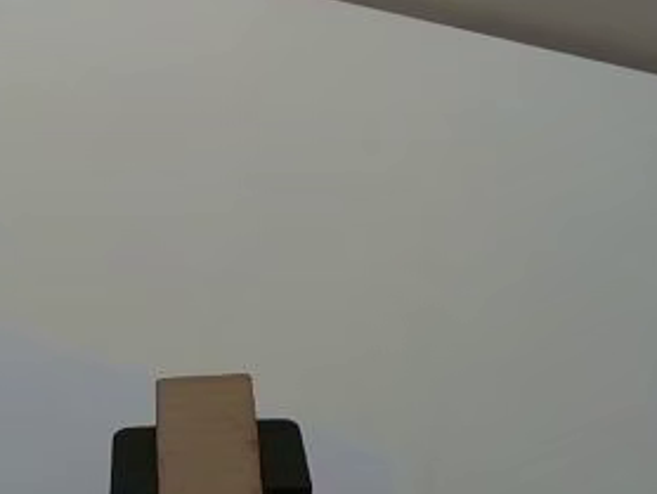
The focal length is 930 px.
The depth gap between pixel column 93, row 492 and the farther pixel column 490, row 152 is 0.100 metres.
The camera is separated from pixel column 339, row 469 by 0.206 metres.
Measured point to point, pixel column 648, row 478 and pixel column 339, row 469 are 0.069 metres apart.
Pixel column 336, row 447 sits 0.210 metres from the camera.
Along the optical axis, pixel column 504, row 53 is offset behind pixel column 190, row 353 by 0.107 metres.
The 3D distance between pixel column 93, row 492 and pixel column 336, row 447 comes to 0.054 metres.
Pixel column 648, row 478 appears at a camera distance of 0.220 metres.
